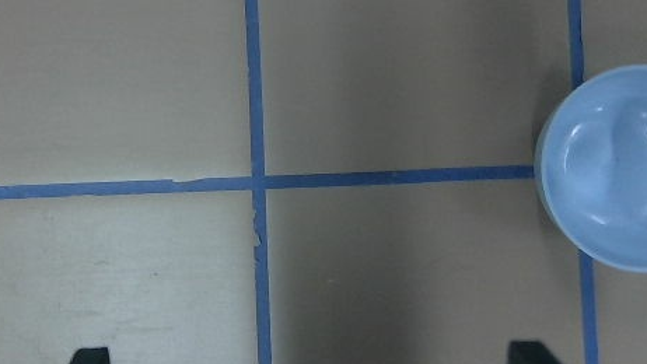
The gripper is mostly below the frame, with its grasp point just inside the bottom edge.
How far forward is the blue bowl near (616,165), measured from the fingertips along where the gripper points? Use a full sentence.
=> The forward distance from the fingertips along the gripper's axis to the blue bowl is 324 mm.
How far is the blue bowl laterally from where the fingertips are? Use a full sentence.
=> The off-center distance of the blue bowl from the gripper centerline is 254 mm right.
